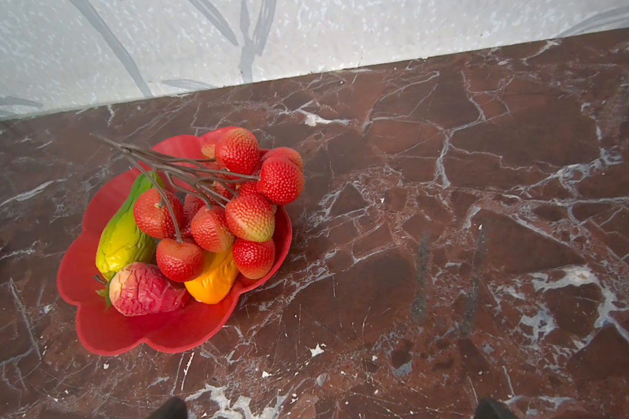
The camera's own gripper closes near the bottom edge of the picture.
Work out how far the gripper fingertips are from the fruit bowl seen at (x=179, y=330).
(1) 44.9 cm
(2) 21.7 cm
(2) 21.7 cm

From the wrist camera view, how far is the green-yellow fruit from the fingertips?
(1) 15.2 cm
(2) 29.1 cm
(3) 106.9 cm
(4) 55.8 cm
(2) 29.1 cm

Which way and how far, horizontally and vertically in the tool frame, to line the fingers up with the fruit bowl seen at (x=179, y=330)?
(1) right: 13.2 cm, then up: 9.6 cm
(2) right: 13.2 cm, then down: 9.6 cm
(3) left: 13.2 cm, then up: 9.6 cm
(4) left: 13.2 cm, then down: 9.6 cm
(4) left: 13.2 cm, then down: 9.6 cm

